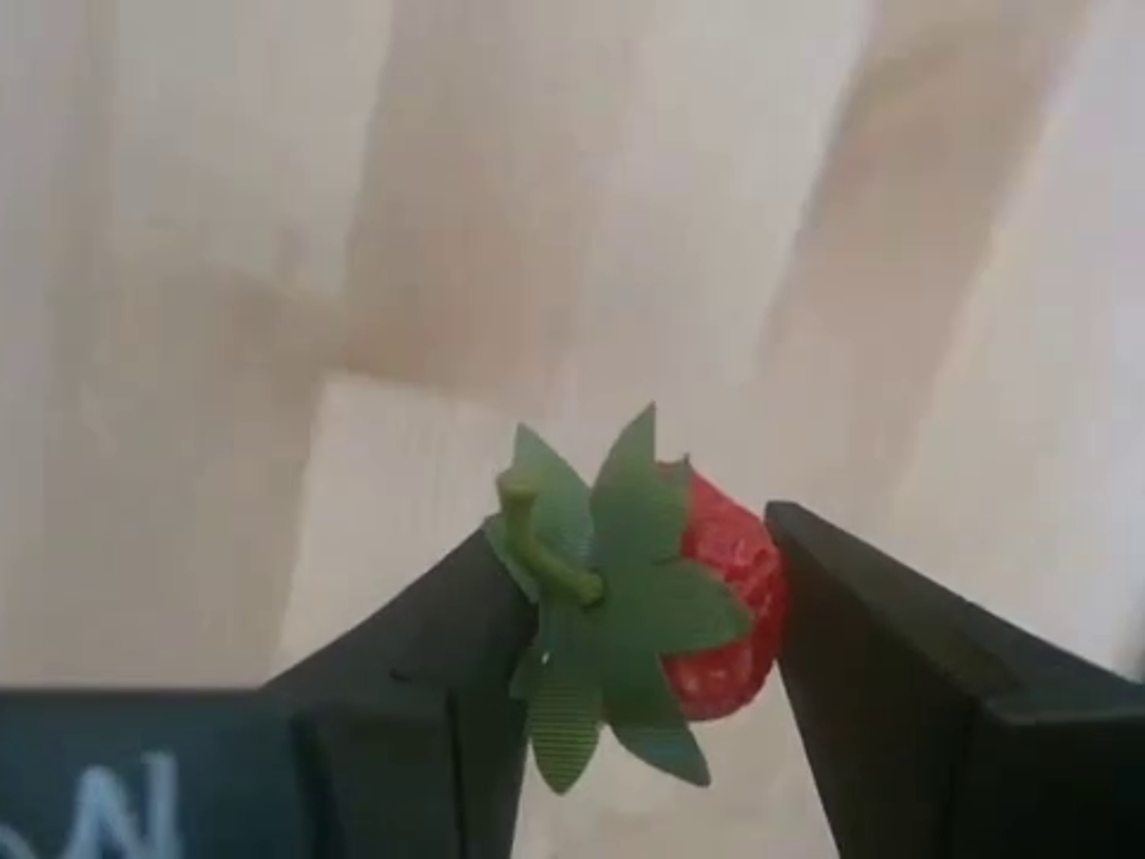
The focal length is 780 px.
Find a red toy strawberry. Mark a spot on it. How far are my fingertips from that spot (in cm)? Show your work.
Where the fingertips would meet: pixel (654, 562), depth ≈ 10.9 cm
Red toy strawberry: pixel (709, 626), depth ≈ 8.4 cm
Forward = object depth − fingertip depth = 8.4 − 10.9 = -2.5 cm
Right of the fingertips ≈ 0.4 cm
Down from the fingertips ≈ 0.3 cm
Total distance = √(forward² + right² + down²) = √((-2.5)² + 0.4² + 0.3²) = 2.5 cm
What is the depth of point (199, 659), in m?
0.18
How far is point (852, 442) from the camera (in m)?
0.19
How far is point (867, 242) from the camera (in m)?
0.18
